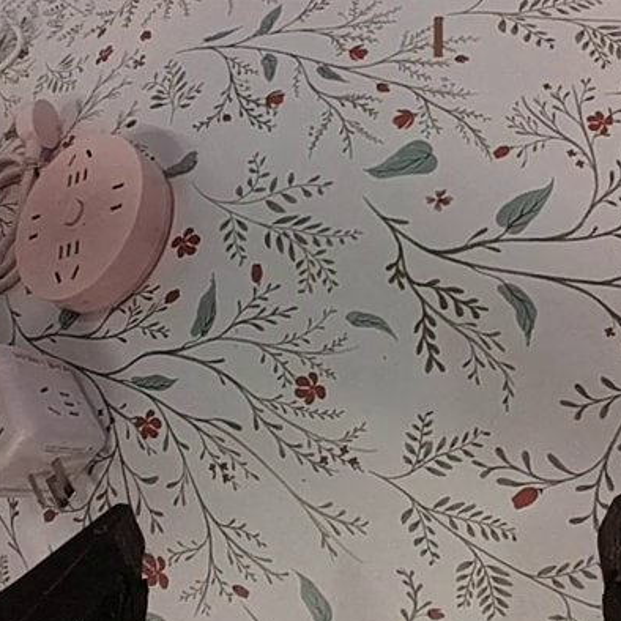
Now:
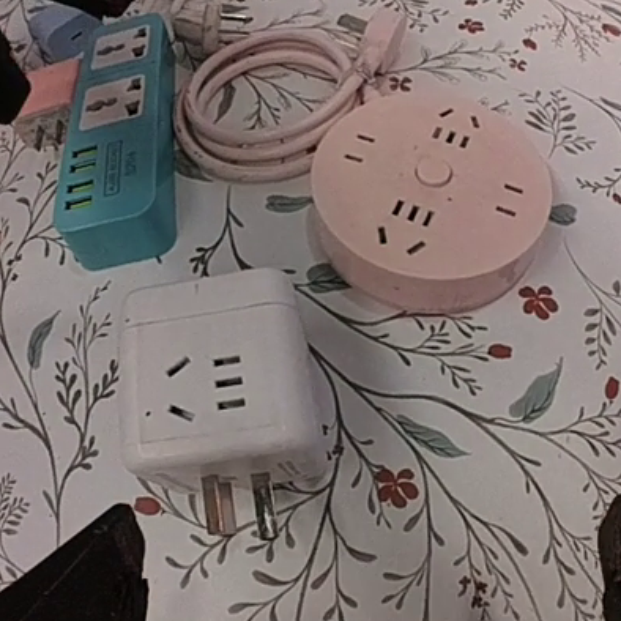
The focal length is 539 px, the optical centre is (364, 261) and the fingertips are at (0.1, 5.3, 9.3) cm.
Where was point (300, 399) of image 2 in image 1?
[27, 410]
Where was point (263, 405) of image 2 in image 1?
[9, 425]
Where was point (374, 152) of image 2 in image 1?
[41, 223]
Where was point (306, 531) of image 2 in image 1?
[118, 482]
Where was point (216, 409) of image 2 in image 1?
out of view
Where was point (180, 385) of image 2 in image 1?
out of view
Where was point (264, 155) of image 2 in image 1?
[5, 264]
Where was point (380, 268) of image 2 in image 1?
[65, 299]
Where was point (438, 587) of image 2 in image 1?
[199, 478]
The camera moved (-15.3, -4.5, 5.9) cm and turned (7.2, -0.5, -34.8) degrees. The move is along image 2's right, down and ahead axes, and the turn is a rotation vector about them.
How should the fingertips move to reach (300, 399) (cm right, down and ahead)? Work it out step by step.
Same point in image 1: (27, 410)
Lens distortion: too large to triangulate
Depth ~ 14.0 cm
Right of the camera = (x - centre x) * depth / focal length = (300 - 364) * 14.0 / 539 = -1.7 cm
Down from the camera = (y - centre y) * depth / focal length = (399 - 261) * 14.0 / 539 = 3.6 cm
Offset = (right, down, depth) - fingertips = (-1.7, 3.6, 14.0) - (0.1, 5.3, 9.3) = (-1.8, -1.7, 4.7) cm
Would closing now pinch that exact spot? no
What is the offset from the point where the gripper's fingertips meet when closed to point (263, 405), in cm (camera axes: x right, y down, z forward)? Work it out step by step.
Same point in image 1: (9, 425)
Lens distortion: too large to triangulate
Depth ~ 13.7 cm
Right of the camera ~ -2.7 cm
Down from the camera ~ 3.8 cm
Offset = (right, down, depth) - fingertips = (-2.7, 3.8, 13.7) - (0.1, 5.3, 9.3) = (-2.8, -1.5, 4.4) cm
Would closing now pinch that exact spot? no
